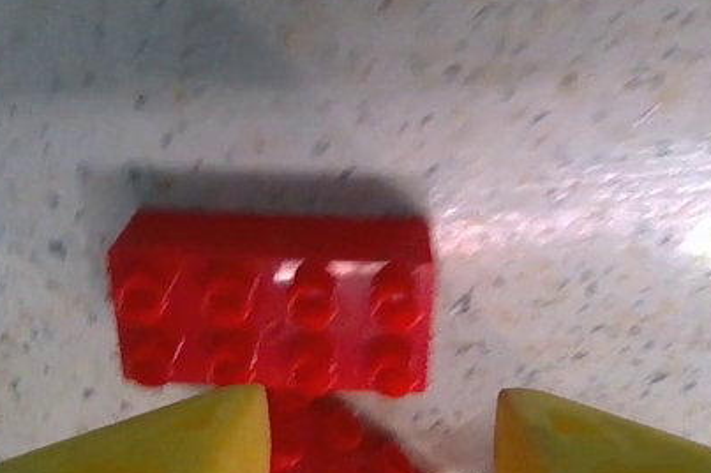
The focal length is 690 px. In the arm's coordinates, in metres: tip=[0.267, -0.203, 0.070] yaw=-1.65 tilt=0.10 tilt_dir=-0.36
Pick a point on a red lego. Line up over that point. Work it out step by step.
Red lego: pixel (302, 304)
Spot straight below the gripper: (375, 274)
Gap right in the image ≈ -0.014 m
Gap up in the image ≈ -0.005 m
Image right, in the arm's axes = (cos(yaw), sin(yaw)) = (cos(-1.65), sin(-1.65)) = (-0.079, -0.997)
Image up, in the arm's axes = (-sin(yaw), cos(yaw)) = (0.997, -0.079)
Move = gap right * image right + gap up * image up = -0.014 * (-0.079, -0.997) + (-0.005) * (0.997, -0.079) = (-0.004, 0.014) m
Target = tip + move = (0.267, -0.203) + (-0.004, 0.014) = (0.263, -0.189) m
Distance to move = sqrt((-0.004)^2 + 0.014^2) = 0.015 m
Lined up to begin with (within 0.02 m)? 0.015 < 0.02, so yes
